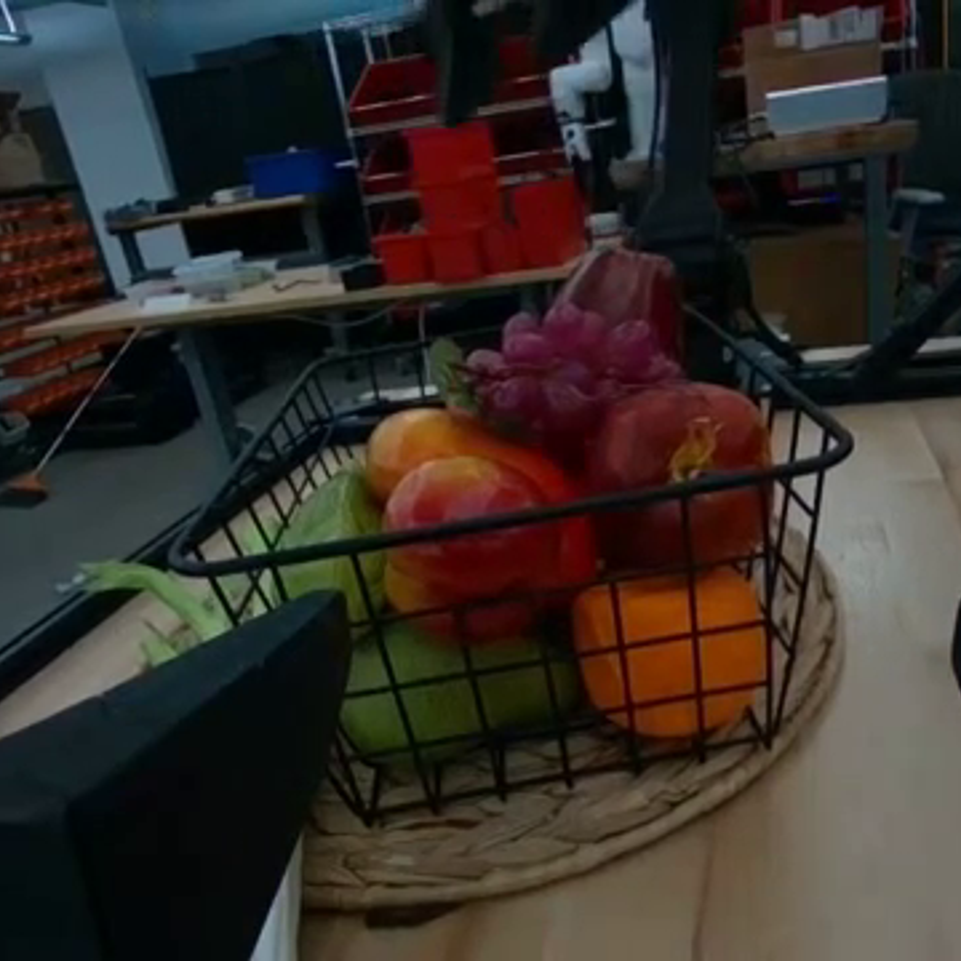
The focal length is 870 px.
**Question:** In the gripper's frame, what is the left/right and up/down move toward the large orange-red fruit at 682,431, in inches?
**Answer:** Move 0.9 in right and 1.4 in down.

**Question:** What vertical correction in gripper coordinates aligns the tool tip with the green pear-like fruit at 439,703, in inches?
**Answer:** It's 5.1 in down in the gripper's frame.

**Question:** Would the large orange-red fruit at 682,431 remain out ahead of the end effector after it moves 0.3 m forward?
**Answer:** nope

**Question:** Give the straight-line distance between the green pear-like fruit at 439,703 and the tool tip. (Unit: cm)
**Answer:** It measures 22.9 cm.

